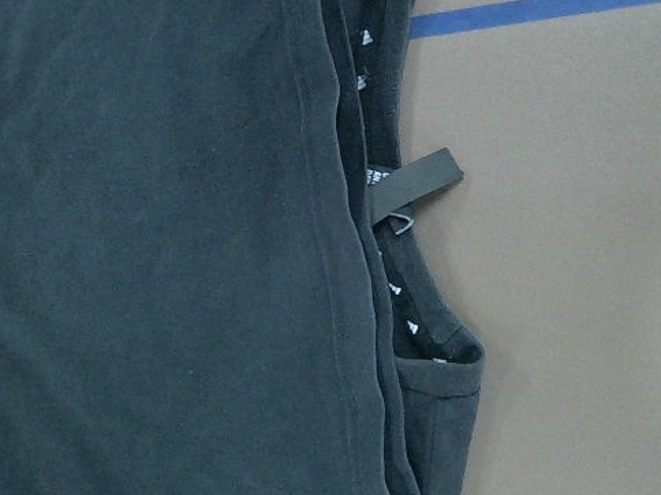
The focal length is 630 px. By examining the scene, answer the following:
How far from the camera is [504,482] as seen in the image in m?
0.28

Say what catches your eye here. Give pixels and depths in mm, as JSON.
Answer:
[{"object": "small black tag", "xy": [417, 184], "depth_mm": 276}]

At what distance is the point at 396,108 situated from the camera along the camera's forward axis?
283mm

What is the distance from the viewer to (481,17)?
0.890 feet

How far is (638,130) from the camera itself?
25.4 centimetres

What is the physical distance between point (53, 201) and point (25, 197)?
0.061 feet

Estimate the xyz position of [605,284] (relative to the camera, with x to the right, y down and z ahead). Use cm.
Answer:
(11.6, 1.6, 26.2)

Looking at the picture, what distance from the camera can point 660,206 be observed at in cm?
25.3

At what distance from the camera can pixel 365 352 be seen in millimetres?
288

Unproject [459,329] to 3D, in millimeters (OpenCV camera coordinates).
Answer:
(57, 36, 277)

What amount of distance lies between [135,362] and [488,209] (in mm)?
193

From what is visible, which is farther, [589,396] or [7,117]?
[7,117]

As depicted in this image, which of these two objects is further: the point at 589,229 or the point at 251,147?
the point at 251,147

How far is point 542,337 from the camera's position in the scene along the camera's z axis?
0.891ft

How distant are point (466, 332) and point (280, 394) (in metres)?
0.09

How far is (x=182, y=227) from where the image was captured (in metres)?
0.32

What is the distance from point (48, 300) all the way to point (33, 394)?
2.06 inches

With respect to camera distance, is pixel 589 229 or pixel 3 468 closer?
pixel 589 229
